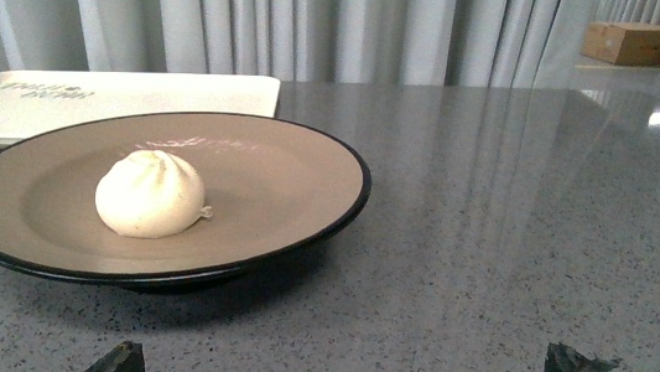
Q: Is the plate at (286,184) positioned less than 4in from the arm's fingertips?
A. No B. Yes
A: A
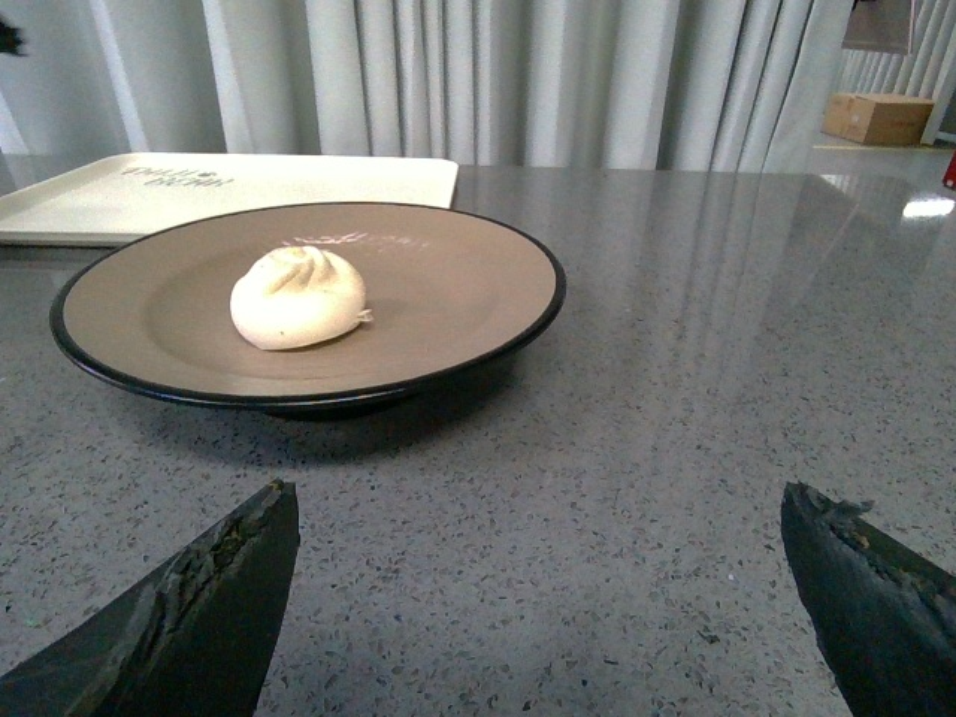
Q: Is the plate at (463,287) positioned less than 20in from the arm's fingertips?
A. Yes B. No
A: A
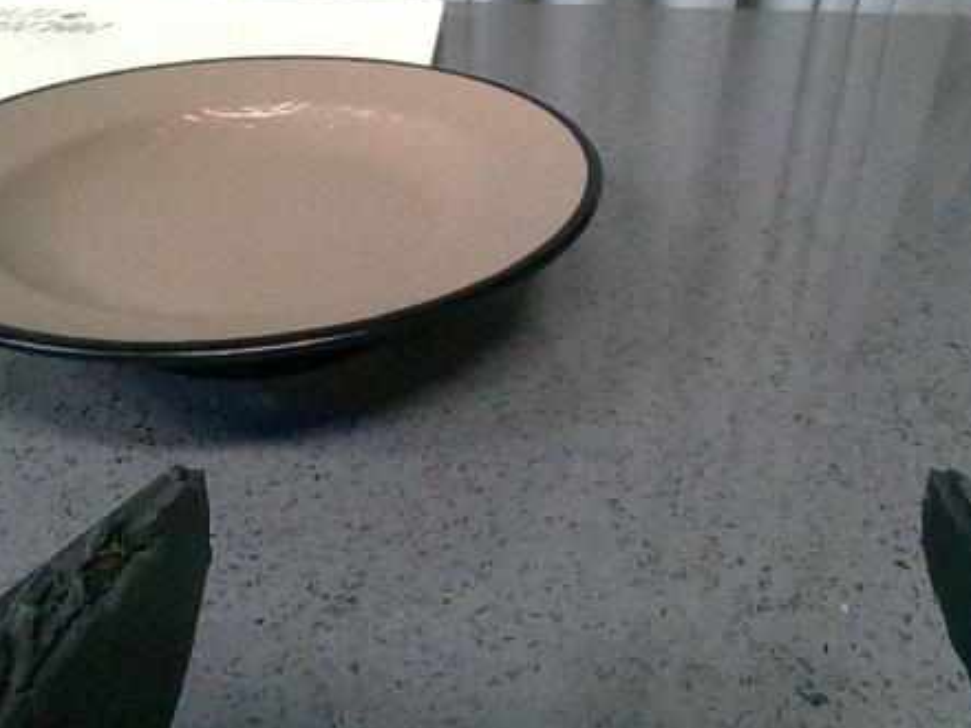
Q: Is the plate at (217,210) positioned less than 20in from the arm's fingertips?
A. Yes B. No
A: A
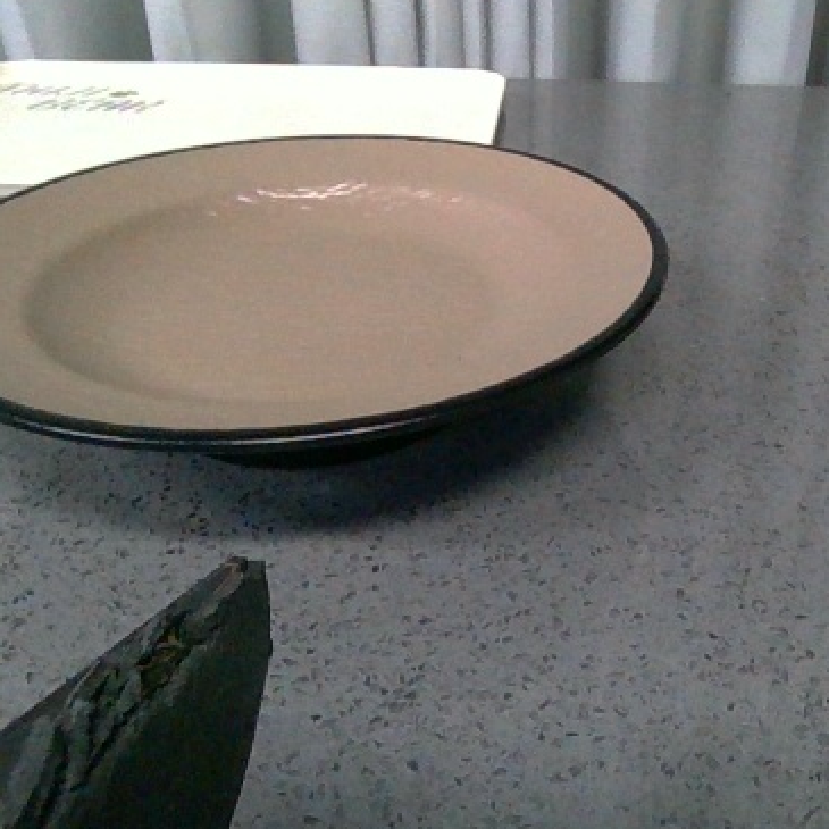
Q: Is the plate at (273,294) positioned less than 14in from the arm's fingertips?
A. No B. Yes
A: B
